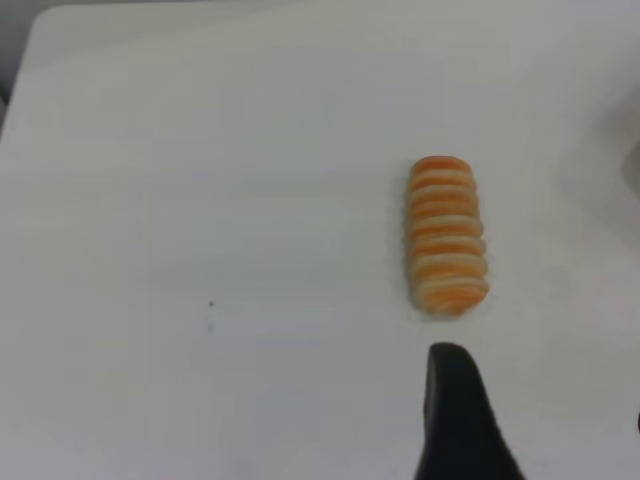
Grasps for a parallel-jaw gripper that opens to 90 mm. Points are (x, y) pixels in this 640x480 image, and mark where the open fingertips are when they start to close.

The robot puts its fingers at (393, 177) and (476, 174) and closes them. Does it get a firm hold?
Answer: No

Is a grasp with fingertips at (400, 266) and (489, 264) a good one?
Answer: Yes

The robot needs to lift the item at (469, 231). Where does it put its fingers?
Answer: [[394, 238], [490, 238]]

